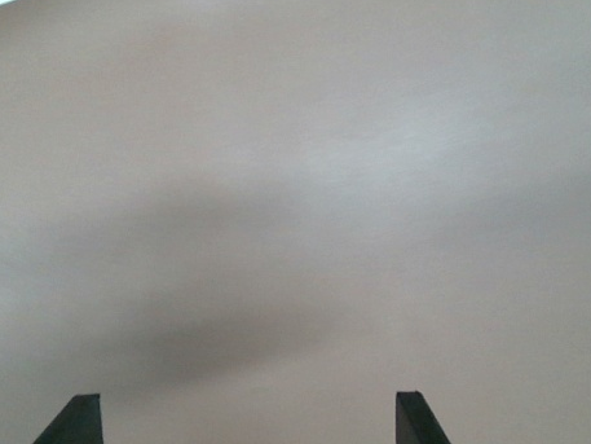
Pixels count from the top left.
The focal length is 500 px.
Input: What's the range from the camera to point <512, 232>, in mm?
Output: 361
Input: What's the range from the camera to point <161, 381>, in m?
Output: 0.363
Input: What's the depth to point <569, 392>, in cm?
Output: 37.1
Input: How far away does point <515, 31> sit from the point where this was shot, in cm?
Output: 35.2
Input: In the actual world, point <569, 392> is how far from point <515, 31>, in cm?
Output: 26.4
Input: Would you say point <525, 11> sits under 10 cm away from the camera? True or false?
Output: False.
